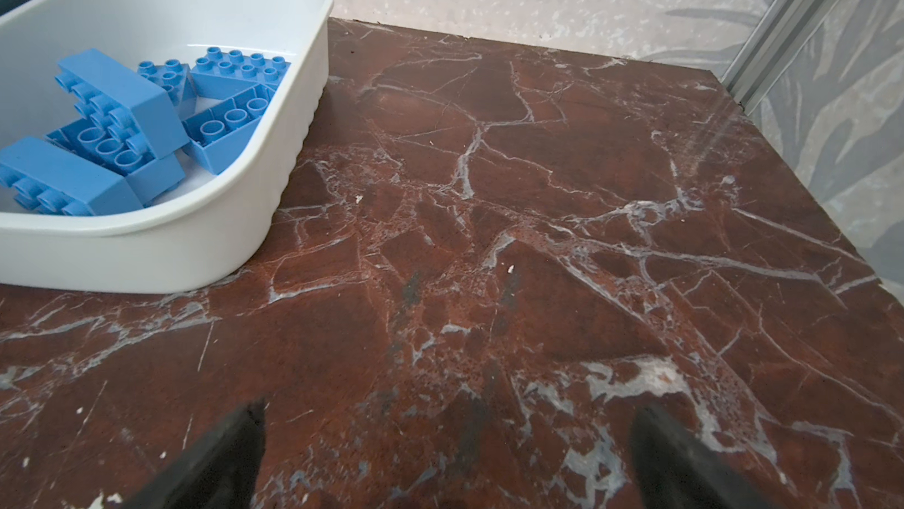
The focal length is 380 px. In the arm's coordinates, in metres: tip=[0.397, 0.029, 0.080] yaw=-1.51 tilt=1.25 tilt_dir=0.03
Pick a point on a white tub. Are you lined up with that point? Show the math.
White tub: at (143, 9)
Spot straight below the gripper: (418, 487)
Error right in the image: about -0.219 m
Error up in the image: about 0.271 m
Image right, in the arm's axes = (cos(yaw), sin(yaw)) = (cos(-1.51), sin(-1.51)) = (0.061, -0.998)
Image up, in the arm's axes = (-sin(yaw), cos(yaw)) = (0.998, 0.061)
Move = error right * image right + error up * image up = -0.219 * (0.061, -0.998) + 0.271 * (0.998, 0.061) = (0.257, 0.235) m
New position = tip + move = (0.397, 0.029) + (0.257, 0.235) = (0.654, 0.264) m
Distance to move = sqrt(0.257^2 + 0.235^2) = 0.348 m
Lined up (within 0.02 m)? 0.348 >= 0.02, so no
